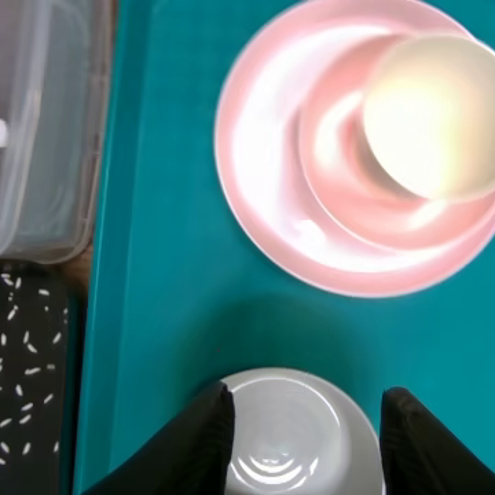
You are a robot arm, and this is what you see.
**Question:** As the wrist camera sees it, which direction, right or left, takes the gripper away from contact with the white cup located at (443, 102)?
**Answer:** left

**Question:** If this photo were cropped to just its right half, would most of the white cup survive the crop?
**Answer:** yes

